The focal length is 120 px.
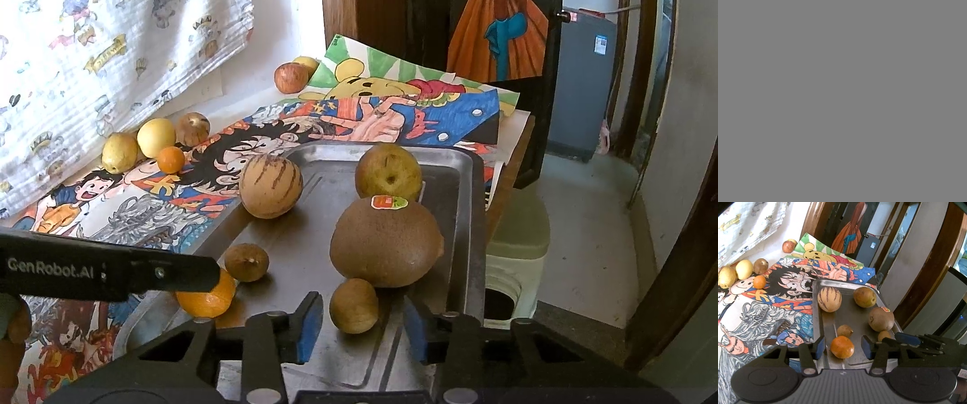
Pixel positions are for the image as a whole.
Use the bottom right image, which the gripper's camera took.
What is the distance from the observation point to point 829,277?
0.371 meters

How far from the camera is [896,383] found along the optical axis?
0.044 m

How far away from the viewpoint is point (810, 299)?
0.861ft

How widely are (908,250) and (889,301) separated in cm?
73.5

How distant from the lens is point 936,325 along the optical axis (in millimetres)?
542

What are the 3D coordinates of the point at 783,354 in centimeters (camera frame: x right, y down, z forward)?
(-4.7, 3.5, 7.5)

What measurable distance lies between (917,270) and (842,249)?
31.18 inches

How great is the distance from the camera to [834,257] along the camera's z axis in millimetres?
552

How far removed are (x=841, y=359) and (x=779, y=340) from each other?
10.2 cm

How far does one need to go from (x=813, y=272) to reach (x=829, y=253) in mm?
264

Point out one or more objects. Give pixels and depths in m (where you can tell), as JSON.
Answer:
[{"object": "pear-like fruit", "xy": [864, 297], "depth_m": 0.268}, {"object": "orange", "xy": [842, 346], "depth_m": 0.165}, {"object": "metal tray", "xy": [817, 320], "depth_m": 0.206}, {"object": "small brown fruit", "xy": [884, 335]}, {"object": "red apple", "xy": [787, 246], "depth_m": 0.416}, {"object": "striped melon", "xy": [829, 299], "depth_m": 0.220}]

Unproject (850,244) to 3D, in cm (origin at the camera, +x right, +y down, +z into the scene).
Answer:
(7.8, -70.1, 109.2)

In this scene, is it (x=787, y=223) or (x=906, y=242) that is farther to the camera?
(x=906, y=242)

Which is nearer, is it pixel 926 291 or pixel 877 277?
pixel 926 291

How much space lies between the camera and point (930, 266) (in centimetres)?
67.1

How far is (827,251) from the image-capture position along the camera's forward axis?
56.0cm

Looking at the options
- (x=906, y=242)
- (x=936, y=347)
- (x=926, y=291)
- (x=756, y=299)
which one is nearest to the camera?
(x=936, y=347)

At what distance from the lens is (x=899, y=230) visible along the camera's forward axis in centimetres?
170.7
